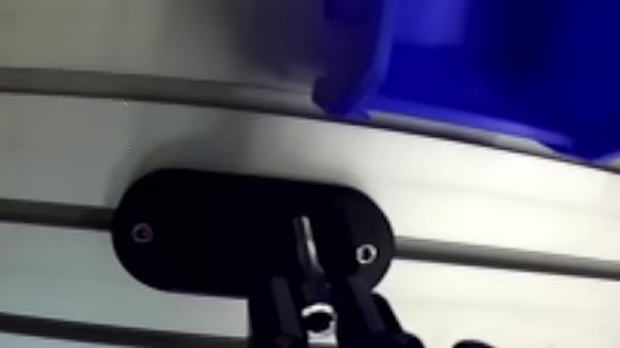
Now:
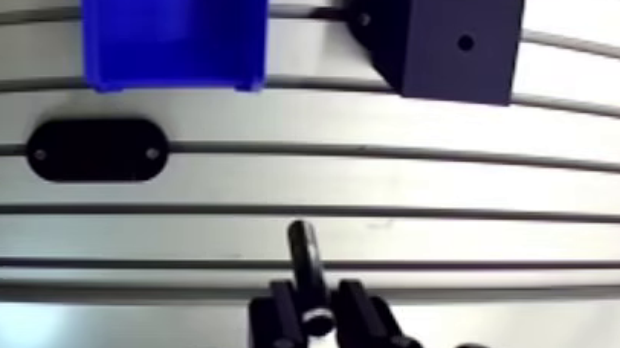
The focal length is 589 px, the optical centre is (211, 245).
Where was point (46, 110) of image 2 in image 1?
[160, 146]
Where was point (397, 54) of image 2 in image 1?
out of view
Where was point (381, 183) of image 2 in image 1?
out of view
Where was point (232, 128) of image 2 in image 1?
[488, 223]
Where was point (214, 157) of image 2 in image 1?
[449, 271]
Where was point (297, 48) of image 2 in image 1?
hidden
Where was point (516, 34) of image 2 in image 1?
out of view
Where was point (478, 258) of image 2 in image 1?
out of view
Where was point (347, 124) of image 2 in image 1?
out of view
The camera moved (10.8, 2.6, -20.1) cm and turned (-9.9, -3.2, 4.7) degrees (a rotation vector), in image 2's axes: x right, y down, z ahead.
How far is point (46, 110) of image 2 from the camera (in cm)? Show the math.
Match in image 1: (160, 146)
Lens distortion: too large to triangulate
Depth ≈ 40.4 cm
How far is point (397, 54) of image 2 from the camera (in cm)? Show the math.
Match in image 1: out of view, so can't triangulate
Depth ≈ 32.4 cm
